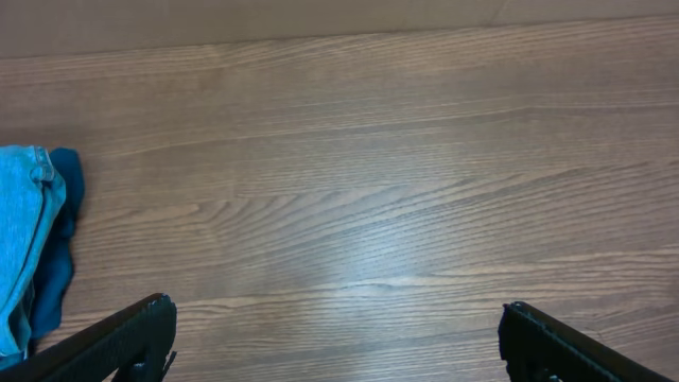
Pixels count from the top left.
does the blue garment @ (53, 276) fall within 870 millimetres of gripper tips Yes.
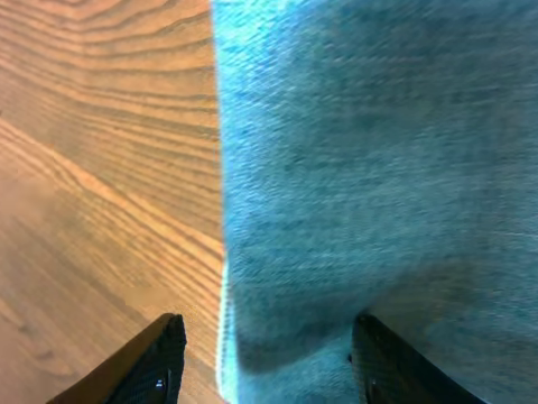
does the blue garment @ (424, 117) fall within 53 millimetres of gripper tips No.
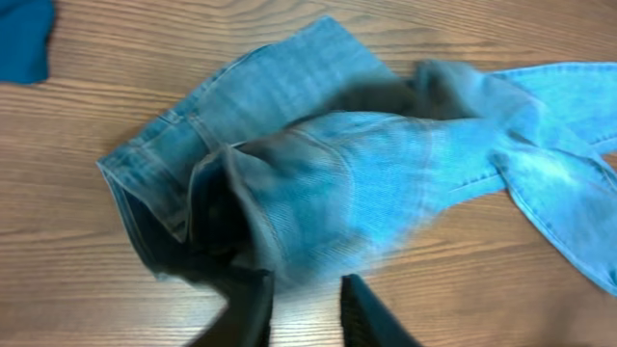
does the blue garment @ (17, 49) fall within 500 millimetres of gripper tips Yes.
